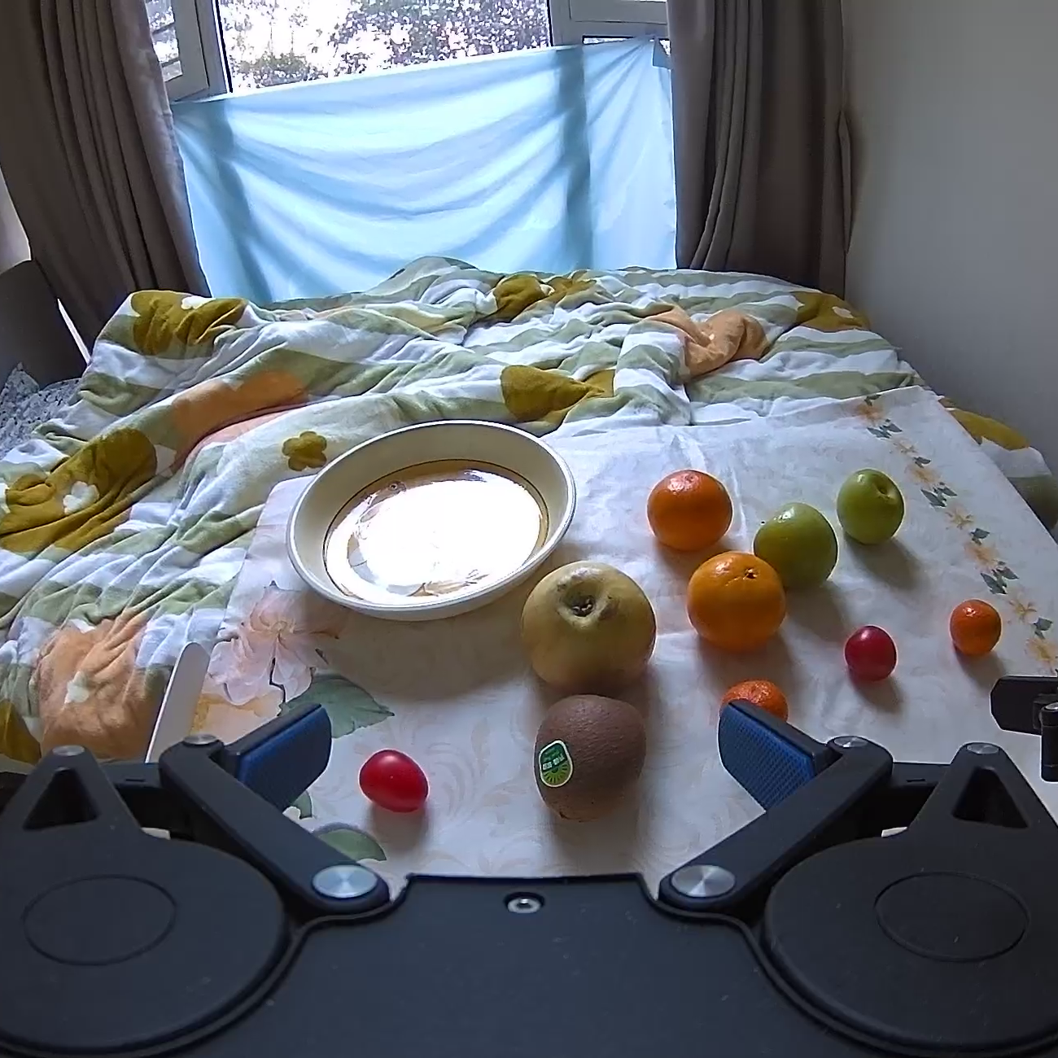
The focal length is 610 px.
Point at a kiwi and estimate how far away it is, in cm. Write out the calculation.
Location: (588, 754)
Edges: (535, 748), (642, 769)
Size in pixels = √((642 - 535)² + (769 - 748)²) = 109 px
Actual size ≈ 4.9 cm
Distance from the camera = focal length · actual size / size in pixels = 610 · 4.9 / 109 = 27.4 cm
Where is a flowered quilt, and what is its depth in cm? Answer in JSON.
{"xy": [37, 618], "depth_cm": 62.7}
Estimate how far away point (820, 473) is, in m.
0.435
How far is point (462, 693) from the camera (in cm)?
32.3
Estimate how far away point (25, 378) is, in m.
1.001
